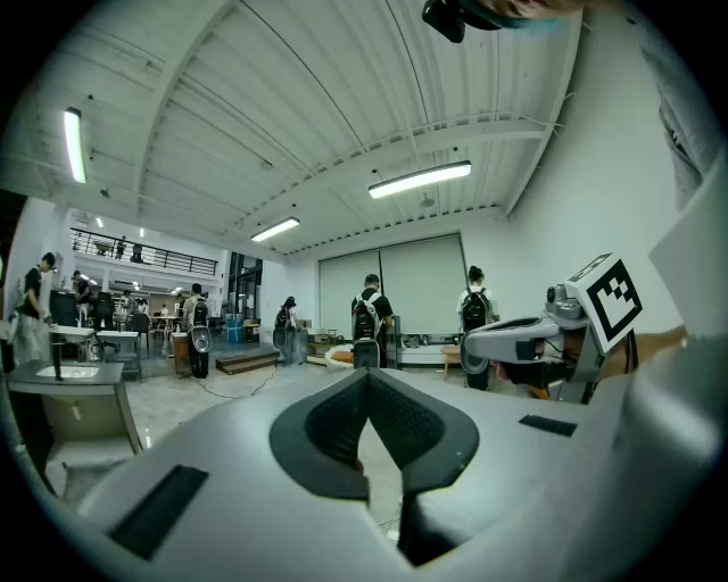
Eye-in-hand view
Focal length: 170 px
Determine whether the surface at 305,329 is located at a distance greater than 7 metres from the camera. no
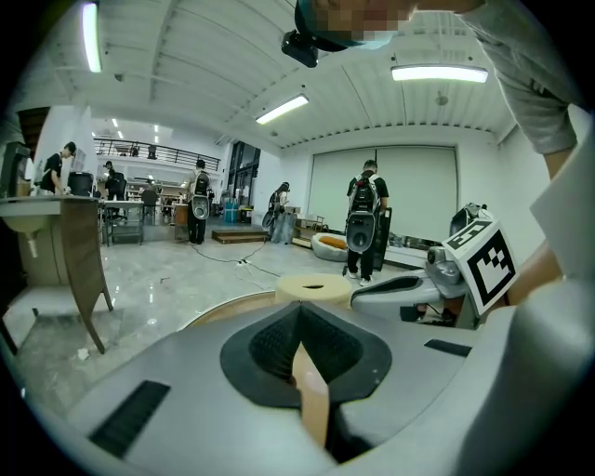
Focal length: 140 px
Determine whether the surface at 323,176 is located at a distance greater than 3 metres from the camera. yes
